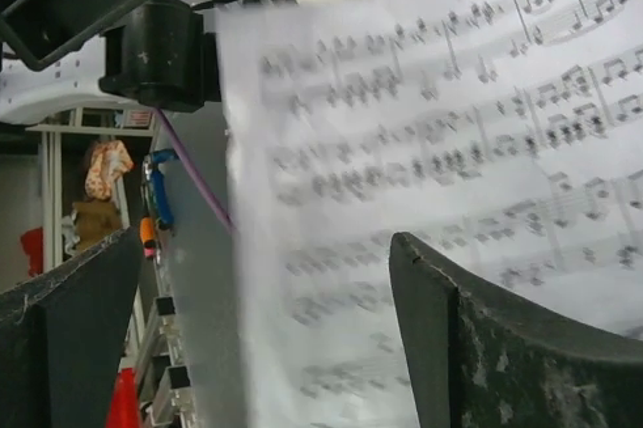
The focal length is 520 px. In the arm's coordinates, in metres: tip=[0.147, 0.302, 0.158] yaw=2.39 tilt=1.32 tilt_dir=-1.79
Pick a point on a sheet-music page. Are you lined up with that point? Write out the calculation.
Sheet-music page: pixel (495, 109)
Going straight down, the gripper lands at: (453, 238)
Error right in the image ~ 0.004 m
Error up in the image ~ 0.049 m
Image right, in the arm's axes = (cos(yaw), sin(yaw)) = (cos(2.39), sin(2.39)) = (-0.731, 0.683)
Image up, in the arm's axes = (-sin(yaw), cos(yaw)) = (-0.683, -0.731)
Move = error right * image right + error up * image up = 0.004 * (-0.731, 0.683) + 0.049 * (-0.683, -0.731) = (-0.036, -0.033) m
Target = tip + move = (0.147, 0.302) + (-0.036, -0.033) = (0.111, 0.269) m
Distance to move = sqrt((-0.036)**2 + (-0.033)**2) = 0.049 m
Lined up (within 0.02 m)? 0.049 >= 0.02, so no
